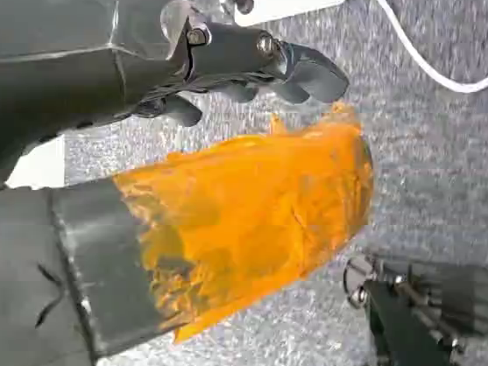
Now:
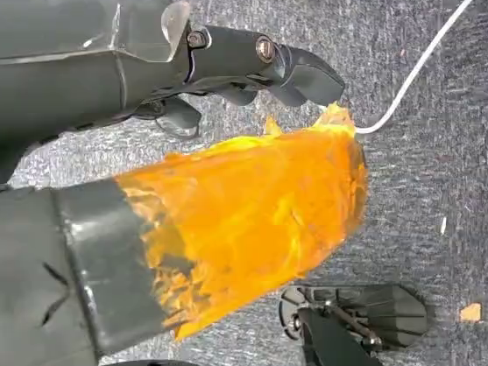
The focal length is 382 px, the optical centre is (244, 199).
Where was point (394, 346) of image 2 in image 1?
[468, 332]
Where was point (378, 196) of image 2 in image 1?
[473, 168]
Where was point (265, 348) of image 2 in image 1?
[324, 310]
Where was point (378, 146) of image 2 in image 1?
[481, 108]
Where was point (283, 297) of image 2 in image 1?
[349, 264]
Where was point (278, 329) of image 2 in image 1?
[340, 295]
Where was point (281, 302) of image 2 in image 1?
[346, 270]
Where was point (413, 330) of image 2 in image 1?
out of view
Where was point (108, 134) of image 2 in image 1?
hidden
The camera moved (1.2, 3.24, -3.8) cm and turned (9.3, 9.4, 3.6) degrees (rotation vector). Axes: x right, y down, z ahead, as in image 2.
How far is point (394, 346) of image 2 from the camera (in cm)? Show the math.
In image 1: (468, 332)
Lens distortion: small
Without the rotation = (468, 332) rotated by (-9.3, -9.4, -3.6) degrees = (412, 379)
Parallax in y = 379 − 346 = 33 px
Pixels from centre = 379 − 199 = 180 px
Depth = (focal length × move down − pixels from centre × move ahead) ÷ parallax = (382 × 3.24 − 180 × (-3.8)) ÷ 33 = (1237.68 − (-684)) ÷ 33 = 1921.68 ÷ 33 = 58.2 cm
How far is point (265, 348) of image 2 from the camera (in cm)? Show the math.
In image 1: (324, 310)
Lens distortion: small
Without the rotation = (324, 310) rotated by (-9.3, -9.4, -3.6) degrees = (272, 374)
Parallax in y = 374 − 348 = 26 px
Pixels from centre = 374 − 199 = 175 px
Depth = (focal length × move down − pixels from centre × move ahead) ÷ parallax = (382 × 3.24 − 175 × (-3.8)) ÷ 26 = (1237.68 − (-665)) ÷ 26 = 1902.68 ÷ 26 = 73.2 cm
